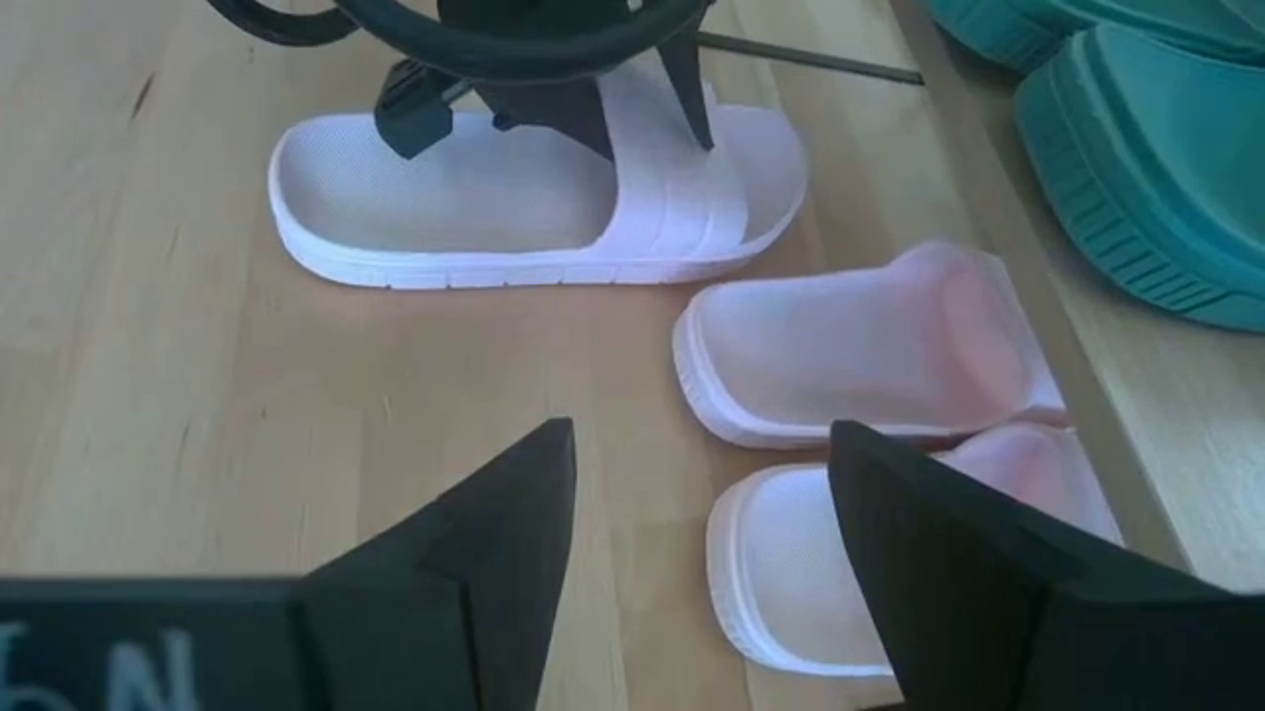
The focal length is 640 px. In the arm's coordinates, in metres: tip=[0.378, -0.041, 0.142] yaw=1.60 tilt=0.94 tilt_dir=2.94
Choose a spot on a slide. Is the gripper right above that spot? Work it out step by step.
Slide: pixel (534, 198)
Spot straight below the gripper: (539, 615)
Error right in the picture ≈ -0.019 m
Error up in the picture ≈ 0.189 m
Picture right, in the arm's axes = (cos(yaw), sin(yaw)) = (cos(1.60), sin(1.60)) = (-0.029, 1.000)
Picture up, in the arm's axes = (-sin(yaw), cos(yaw)) = (-1.000, -0.029)
Move = error right × picture right + error up × picture up = -0.019 × (-0.029, 1.000) + 0.189 × (-1.000, -0.029) = (-0.188, -0.024) m
Goal = tip + move = (0.378, -0.041) + (-0.188, -0.024) = (0.190, -0.065) m
Distance to move = √((-0.188)² + (-0.024)²) = 0.190 m
Lined up (within 0.02 m)? 0.190 ≥ 0.02, so no
